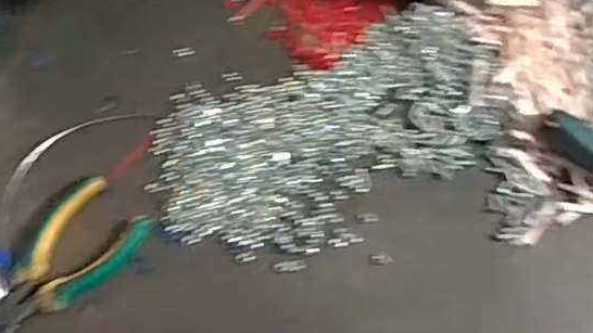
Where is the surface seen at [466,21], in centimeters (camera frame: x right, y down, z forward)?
(13.1, -11.2, 49.7)

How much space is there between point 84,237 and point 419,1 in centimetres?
31.2

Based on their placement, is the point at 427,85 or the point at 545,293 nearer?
the point at 545,293

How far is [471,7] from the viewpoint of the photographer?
1.600 ft

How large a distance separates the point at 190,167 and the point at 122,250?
7.3 cm

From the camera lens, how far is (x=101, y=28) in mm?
504

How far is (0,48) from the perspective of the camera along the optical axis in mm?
478

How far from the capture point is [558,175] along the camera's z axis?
461mm

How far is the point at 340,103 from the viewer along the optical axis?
1.552 ft

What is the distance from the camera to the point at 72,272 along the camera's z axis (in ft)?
1.349

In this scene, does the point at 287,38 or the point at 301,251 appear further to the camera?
the point at 287,38

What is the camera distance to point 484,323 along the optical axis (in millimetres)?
427

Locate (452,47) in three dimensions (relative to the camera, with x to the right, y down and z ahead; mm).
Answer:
(117, -90, 484)

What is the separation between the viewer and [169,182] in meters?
0.444

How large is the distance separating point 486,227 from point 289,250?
5.37 inches

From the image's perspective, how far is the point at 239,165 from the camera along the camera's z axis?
45.1cm

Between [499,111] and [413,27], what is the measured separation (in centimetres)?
9.1

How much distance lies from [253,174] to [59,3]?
0.221 metres

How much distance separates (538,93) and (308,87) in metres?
0.166

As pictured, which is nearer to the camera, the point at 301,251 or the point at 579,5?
the point at 301,251

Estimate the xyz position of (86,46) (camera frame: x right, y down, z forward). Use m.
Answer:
(-0.167, -0.096, 0.496)
